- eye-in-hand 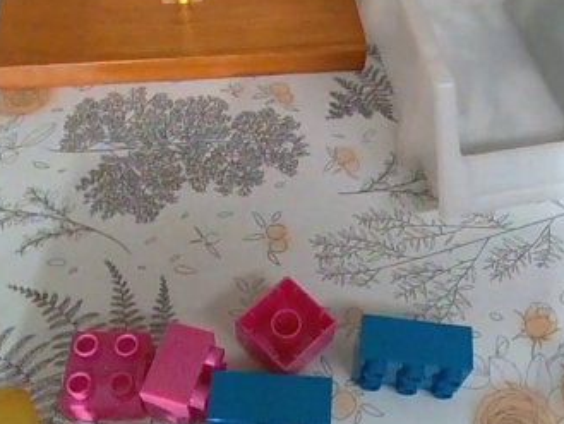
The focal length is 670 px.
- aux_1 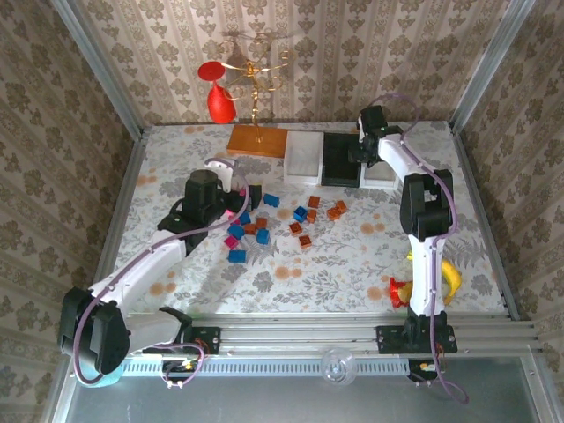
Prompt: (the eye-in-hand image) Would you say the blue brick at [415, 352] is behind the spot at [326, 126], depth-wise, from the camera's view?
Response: no

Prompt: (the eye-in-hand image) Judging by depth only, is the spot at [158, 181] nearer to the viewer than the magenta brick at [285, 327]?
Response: no

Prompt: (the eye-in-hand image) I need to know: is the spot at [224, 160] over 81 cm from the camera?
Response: no

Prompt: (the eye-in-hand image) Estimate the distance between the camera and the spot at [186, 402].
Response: about 26.6 cm

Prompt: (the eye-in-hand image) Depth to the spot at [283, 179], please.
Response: about 36.0 cm

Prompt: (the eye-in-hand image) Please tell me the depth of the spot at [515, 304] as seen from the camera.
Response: about 32.3 cm

